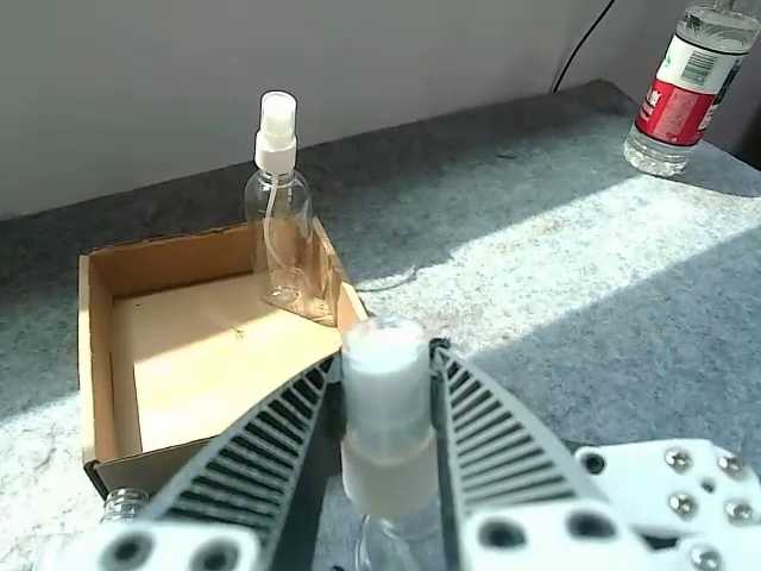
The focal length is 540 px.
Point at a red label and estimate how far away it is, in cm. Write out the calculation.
Pixel: (675, 113)
Endpoints: (665, 141), (681, 88)
Span in the image = √((681 − 665)² + (141 − 88)²) = 55 px
Physical span ≈ 5.0 cm
Distance from the camera = focal length × physical span ÷ span in the image = 540 × 5.0 ÷ 55 = 49.1 cm
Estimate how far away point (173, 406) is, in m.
0.313
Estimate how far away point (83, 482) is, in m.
0.279
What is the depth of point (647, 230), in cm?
47.6
